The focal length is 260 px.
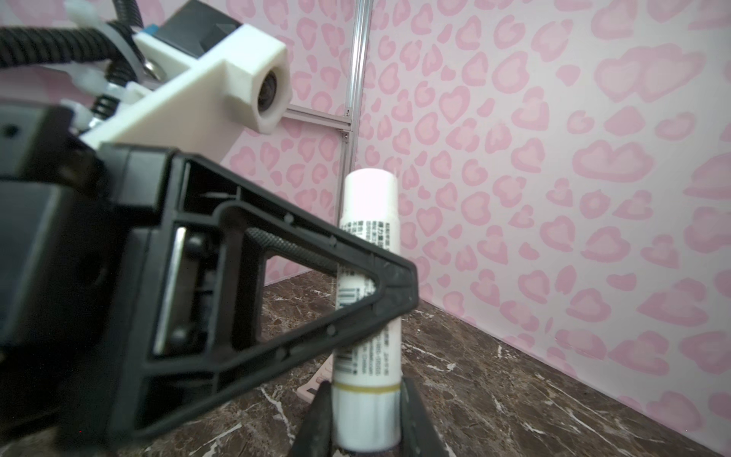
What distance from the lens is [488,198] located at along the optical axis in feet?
1.877

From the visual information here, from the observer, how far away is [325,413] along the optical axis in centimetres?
7.3

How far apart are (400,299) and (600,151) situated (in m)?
0.564

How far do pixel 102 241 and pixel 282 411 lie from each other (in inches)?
14.58

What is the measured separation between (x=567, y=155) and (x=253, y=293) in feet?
1.923

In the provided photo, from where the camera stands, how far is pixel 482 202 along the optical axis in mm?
580

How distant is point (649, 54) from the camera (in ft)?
1.324

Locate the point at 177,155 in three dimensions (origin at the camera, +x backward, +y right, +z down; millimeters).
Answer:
(-69, -50, -19)

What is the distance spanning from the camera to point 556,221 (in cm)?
49.8

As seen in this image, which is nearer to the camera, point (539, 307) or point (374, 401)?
point (374, 401)

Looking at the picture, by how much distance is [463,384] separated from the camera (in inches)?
16.82

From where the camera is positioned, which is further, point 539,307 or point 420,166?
point 420,166

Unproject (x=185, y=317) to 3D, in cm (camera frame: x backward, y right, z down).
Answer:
(-6.5, -4.5, 2.1)

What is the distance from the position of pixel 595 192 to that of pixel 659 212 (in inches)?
3.38

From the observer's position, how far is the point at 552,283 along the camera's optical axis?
512mm

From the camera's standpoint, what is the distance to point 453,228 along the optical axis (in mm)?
629

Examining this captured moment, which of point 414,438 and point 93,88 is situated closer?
point 414,438
